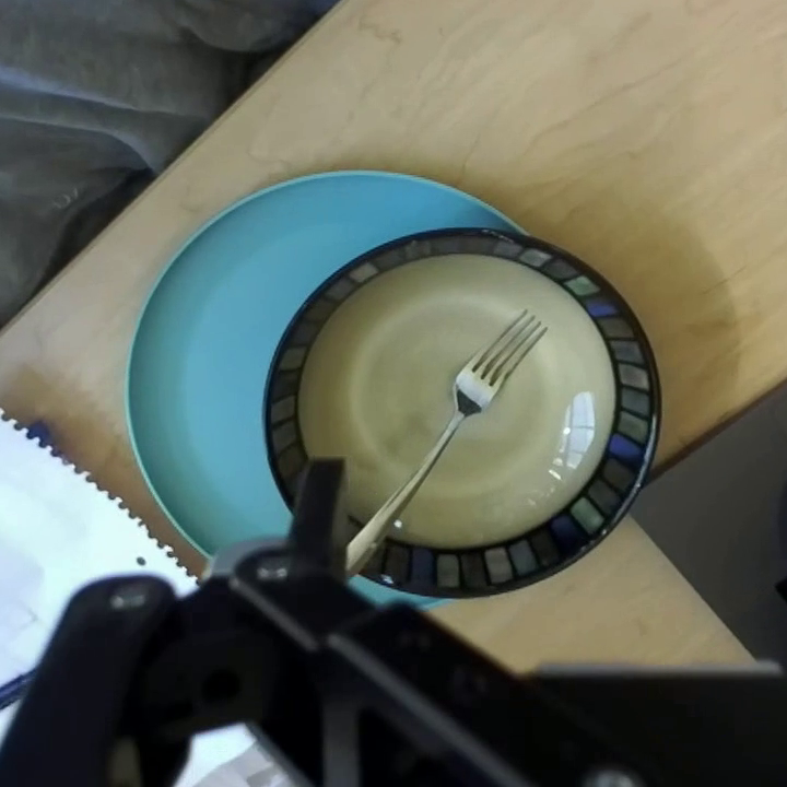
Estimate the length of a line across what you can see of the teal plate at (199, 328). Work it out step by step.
True size ≈ 22.2 cm
Edge pixels: (152, 489), (400, 174)
Apparent size = √((400 − 152)² + (489 − 174)²) = 401 px
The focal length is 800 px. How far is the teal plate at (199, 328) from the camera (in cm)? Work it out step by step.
Depth = focal length × true size / apparent size = 800 × 22.2 / 401 = 44.3 cm
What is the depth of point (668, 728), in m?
0.087
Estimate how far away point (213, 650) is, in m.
0.112
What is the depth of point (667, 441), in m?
0.473
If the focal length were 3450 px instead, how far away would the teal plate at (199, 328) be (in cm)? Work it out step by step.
Depth = focal length × true size / apparent size = 3450 × 22.2 / 401 = 191.0 cm
